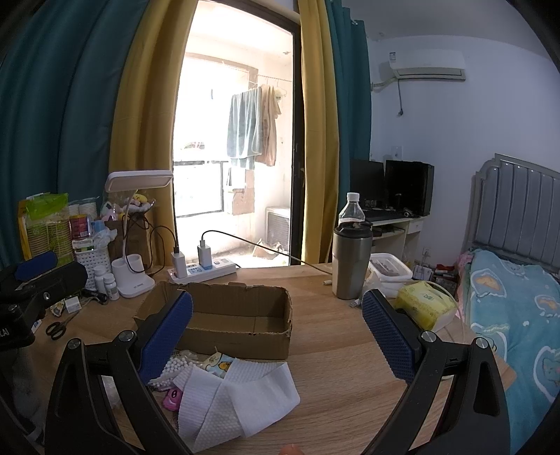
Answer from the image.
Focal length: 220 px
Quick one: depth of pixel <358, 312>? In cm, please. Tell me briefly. Pixel <358, 312> appears at a camera distance of 41.1 centimetres.
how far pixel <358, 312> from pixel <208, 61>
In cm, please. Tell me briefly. The distance of pixel <358, 312> from pixel <208, 61> is about 233.3 centimetres.
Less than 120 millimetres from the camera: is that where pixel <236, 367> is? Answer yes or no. No
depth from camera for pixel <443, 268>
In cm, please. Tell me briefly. From the viewpoint of this photo, pixel <443, 268> is 157.6 centimetres away.
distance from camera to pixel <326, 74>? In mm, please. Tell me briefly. Relative to the camera, pixel <326, 74> sits at a depth of 958 millimetres.
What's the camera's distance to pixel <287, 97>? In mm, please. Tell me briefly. Relative to the camera, pixel <287, 97> sits at a depth of 1697 millimetres.
